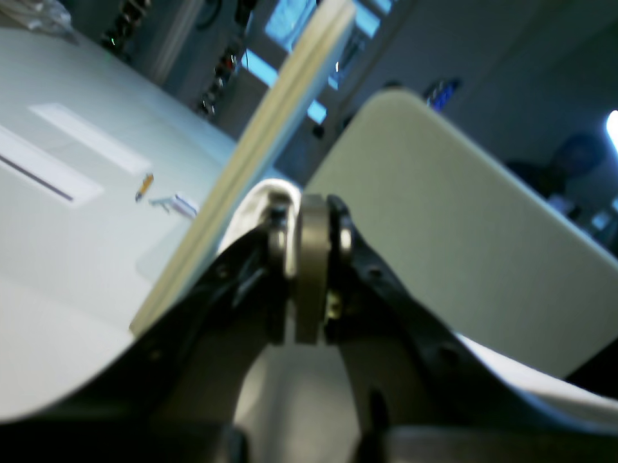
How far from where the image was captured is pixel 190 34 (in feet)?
4.649

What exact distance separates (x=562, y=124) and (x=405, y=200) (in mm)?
2022

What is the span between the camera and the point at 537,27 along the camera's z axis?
6.128 ft

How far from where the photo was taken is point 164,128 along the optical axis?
1043 millimetres

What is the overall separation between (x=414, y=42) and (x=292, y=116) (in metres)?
1.893

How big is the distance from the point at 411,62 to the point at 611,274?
160.2 cm

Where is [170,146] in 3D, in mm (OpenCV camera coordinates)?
(-382, -235, 966)

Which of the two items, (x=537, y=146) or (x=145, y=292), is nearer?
(x=145, y=292)

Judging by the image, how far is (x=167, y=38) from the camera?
141.3 centimetres

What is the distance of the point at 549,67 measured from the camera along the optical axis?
6.373 ft

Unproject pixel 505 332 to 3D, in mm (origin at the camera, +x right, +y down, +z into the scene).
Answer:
(422, 218, 748)

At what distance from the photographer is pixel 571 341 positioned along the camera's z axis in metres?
0.752

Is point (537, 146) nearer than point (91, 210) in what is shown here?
No

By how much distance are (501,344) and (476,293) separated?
0.513 feet

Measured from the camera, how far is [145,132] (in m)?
0.952

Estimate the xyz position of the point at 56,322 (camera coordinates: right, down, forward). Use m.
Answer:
(-0.291, 0.105, 0.400)

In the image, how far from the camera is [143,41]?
1.410 meters

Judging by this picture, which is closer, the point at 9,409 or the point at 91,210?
the point at 9,409

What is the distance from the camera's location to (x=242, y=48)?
1.465 meters

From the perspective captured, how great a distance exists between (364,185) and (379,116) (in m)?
0.120

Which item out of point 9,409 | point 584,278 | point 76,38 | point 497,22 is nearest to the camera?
point 9,409

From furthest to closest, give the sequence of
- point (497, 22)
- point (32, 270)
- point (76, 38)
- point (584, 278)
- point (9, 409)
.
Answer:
point (497, 22) → point (76, 38) → point (584, 278) → point (32, 270) → point (9, 409)

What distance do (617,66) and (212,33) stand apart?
2.184 meters
